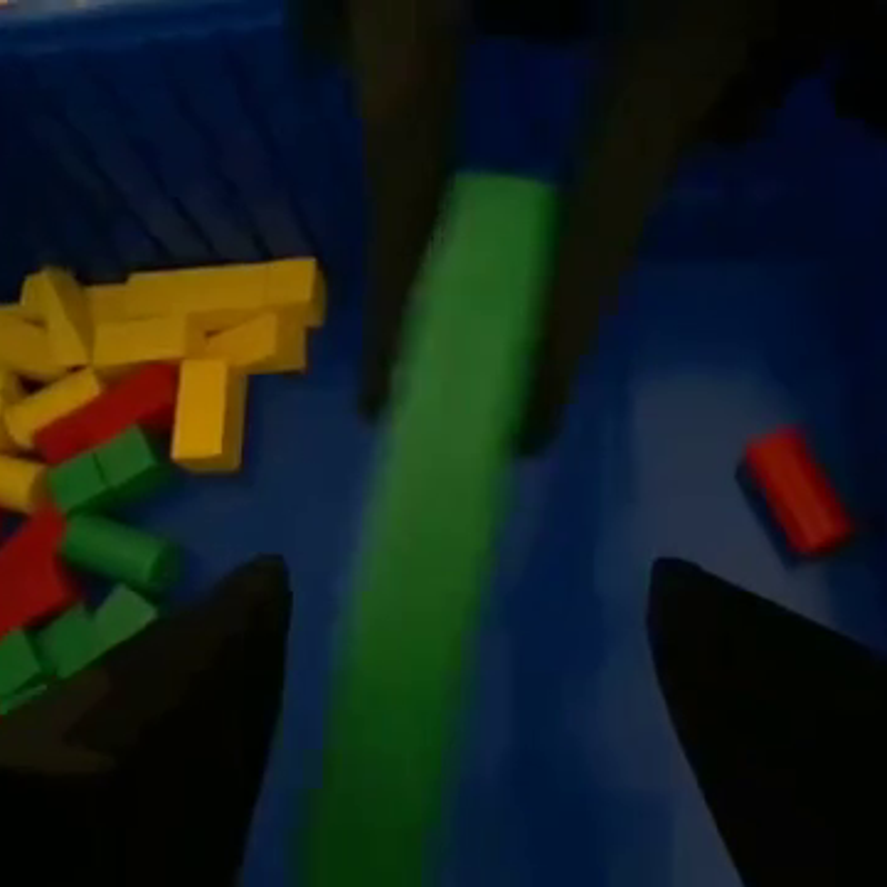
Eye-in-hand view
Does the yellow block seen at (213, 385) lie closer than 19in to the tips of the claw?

yes

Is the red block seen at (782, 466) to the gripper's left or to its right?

right

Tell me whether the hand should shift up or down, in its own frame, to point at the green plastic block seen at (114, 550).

down

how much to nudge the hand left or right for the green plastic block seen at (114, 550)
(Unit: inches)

left: 6.8in

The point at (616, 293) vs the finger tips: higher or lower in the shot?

higher

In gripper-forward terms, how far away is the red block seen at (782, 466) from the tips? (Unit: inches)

around 10.6in

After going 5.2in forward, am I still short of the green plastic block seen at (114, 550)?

yes

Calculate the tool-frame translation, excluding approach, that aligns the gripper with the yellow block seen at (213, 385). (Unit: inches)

left: 4.9in / down: 2.6in

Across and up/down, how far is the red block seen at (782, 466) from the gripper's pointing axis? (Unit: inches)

right: 6.8in / down: 3.4in

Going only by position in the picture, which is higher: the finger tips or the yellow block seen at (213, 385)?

the yellow block seen at (213, 385)

